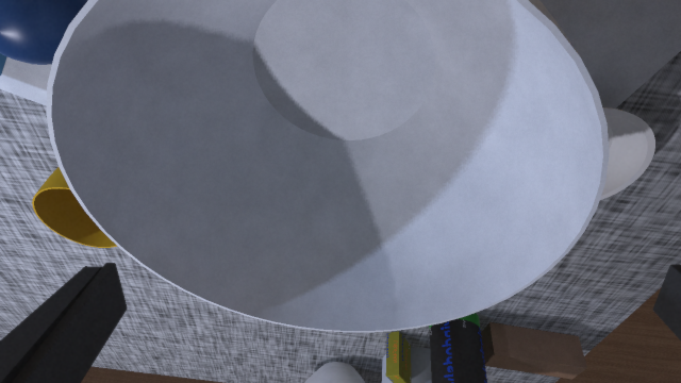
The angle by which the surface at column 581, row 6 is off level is 0 degrees.
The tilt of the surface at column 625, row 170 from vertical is 35 degrees.
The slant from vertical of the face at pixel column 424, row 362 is 0 degrees.
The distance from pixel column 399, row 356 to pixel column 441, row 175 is 30.7 centimetres.
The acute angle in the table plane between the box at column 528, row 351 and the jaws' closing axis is 9 degrees.
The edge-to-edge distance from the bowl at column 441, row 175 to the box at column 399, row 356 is 25.4 centimetres.
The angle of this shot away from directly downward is 47 degrees.
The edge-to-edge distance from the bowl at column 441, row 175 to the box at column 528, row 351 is 25.2 centimetres.
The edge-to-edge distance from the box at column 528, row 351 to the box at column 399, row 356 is 8.9 centimetres.
